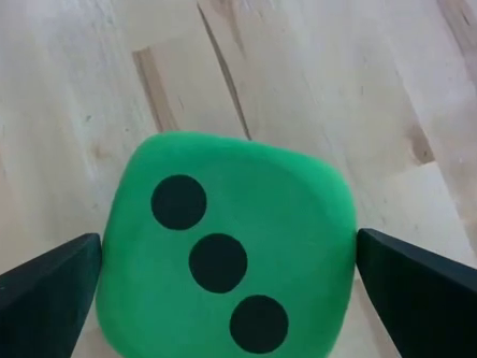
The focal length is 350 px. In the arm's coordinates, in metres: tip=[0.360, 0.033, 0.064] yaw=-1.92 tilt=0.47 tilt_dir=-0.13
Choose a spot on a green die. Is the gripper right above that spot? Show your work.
Green die: at (227, 253)
Spot straight below the gripper: (237, 251)
Error right in the picture: about -0.003 m
Error up in the picture: about 0.000 m
Picture right, in the arm's axes = (cos(yaw), sin(yaw)) = (cos(-1.92), sin(-1.92)) = (-0.342, -0.940)
Picture up, in the arm's axes = (-sin(yaw), cos(yaw)) = (0.940, -0.342)
Move = error right * picture right + error up * picture up = -0.003 * (-0.342, -0.940) + 0.000 * (0.940, -0.342) = (0.001, 0.003) m
Goal = tip + move = (0.360, 0.033) + (0.001, 0.003) = (0.361, 0.036) m
Length of the move = sqrt(0.001^2 + 0.003^2) = 0.003 m
Lined up (within 0.02 m)? 0.003 < 0.02, so yes
